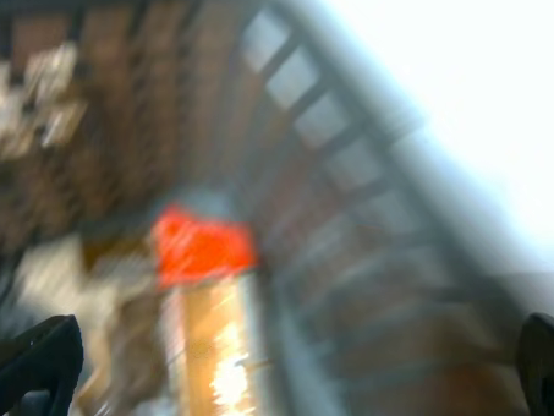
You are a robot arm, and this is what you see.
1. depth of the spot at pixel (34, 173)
Looks like 0.311 m.
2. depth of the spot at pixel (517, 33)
Looks like 0.287 m.
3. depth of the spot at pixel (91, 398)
Looks like 0.327 m.
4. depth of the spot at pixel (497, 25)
Looks like 0.297 m.
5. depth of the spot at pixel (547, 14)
Looks like 0.267 m.
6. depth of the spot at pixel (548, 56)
Looks like 0.276 m.
